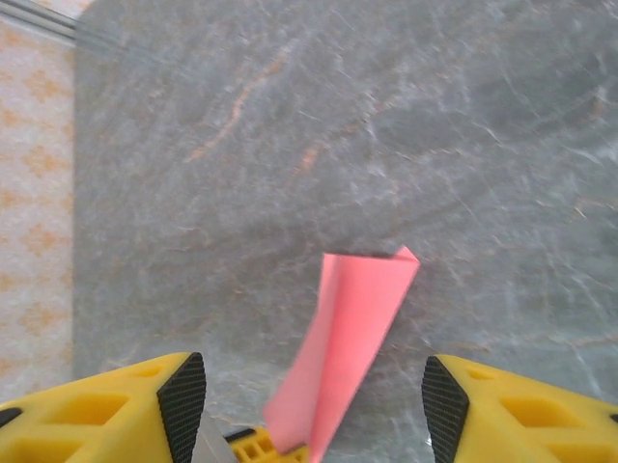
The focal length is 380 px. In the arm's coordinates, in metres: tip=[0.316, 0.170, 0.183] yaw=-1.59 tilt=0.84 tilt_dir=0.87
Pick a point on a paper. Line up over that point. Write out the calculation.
Paper: at (352, 328)
Where the gripper would land: (501, 297)
Offset right in the image ≈ -0.101 m
Offset up in the image ≈ -0.031 m
Image right, in the arm's axes = (cos(yaw), sin(yaw)) = (cos(-1.59), sin(-1.59)) = (-0.019, -1.000)
Image up, in the arm's axes = (-sin(yaw), cos(yaw)) = (1.000, -0.019)
Move = offset right · image right + offset up · image up = -0.101 · (-0.019, -1.000) + (-0.031) · (1.000, -0.019) = (-0.029, 0.102) m
Target = tip + move = (0.316, 0.170) + (-0.029, 0.102) = (0.287, 0.272) m
Length of the move = √((-0.029)² + 0.102²) = 0.106 m
Already lined up (within 0.02 m)? 0.106 ≥ 0.02, so no
